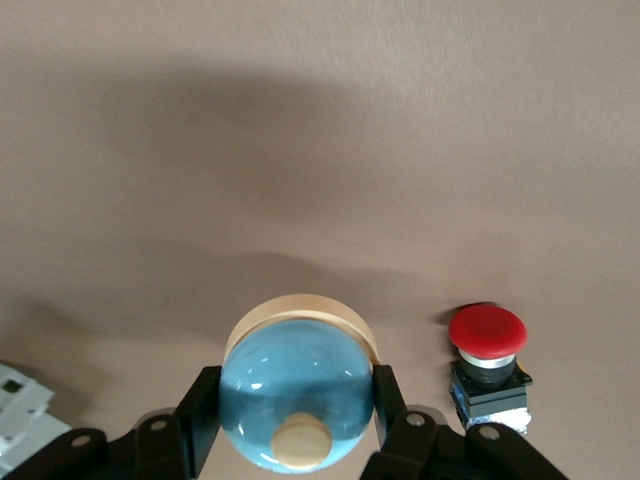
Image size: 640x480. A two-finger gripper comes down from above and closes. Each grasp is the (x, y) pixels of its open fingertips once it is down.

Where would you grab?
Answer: [[433, 367], [532, 347]]

